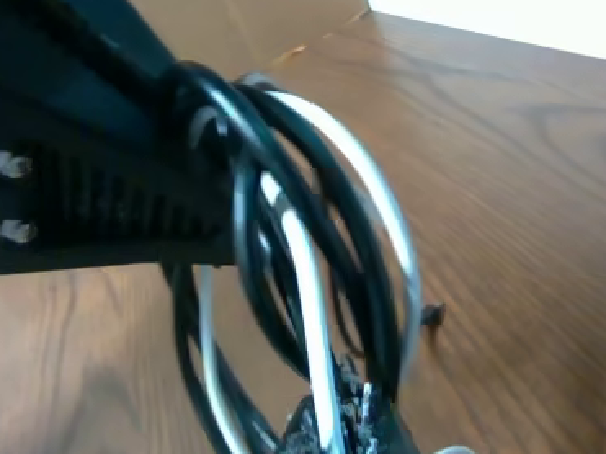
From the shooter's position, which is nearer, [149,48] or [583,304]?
[149,48]

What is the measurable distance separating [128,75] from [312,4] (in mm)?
841

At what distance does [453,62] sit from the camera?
64.0cm

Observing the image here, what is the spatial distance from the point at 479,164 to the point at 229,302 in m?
0.252

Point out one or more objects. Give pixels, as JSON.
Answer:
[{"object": "cables", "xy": [304, 239]}]

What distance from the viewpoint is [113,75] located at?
12.3 cm

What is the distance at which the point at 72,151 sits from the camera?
111 millimetres

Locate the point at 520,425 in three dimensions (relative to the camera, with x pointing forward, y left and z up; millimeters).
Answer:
(273, -117, -107)

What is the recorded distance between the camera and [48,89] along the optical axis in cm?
10.7

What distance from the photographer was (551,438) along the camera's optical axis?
262 millimetres

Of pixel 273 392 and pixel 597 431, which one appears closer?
pixel 597 431

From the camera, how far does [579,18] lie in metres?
0.514

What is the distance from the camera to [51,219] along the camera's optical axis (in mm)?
129

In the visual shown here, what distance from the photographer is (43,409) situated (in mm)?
463

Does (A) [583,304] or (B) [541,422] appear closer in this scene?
(B) [541,422]

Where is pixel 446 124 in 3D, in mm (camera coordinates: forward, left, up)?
(538, -148, 104)

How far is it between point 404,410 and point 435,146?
28.7cm

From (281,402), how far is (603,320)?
0.686ft
